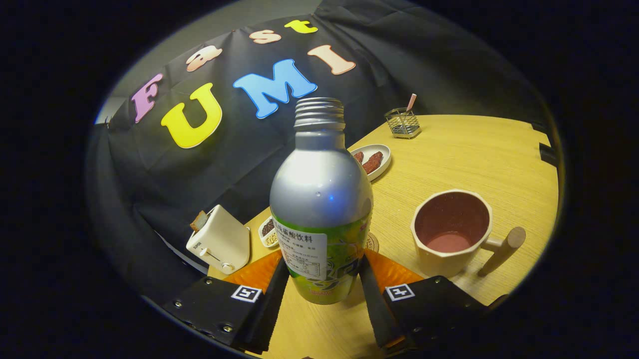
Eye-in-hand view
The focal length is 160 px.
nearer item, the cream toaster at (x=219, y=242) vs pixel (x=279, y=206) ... Pixel (x=279, y=206).
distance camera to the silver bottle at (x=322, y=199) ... 8 cm.
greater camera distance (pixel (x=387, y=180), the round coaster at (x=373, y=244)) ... Pixel (x=387, y=180).
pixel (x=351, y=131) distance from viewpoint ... 77 cm.
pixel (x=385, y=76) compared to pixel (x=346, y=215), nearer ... Pixel (x=346, y=215).
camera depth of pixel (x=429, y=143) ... 41 cm.
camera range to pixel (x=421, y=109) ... 72 cm.
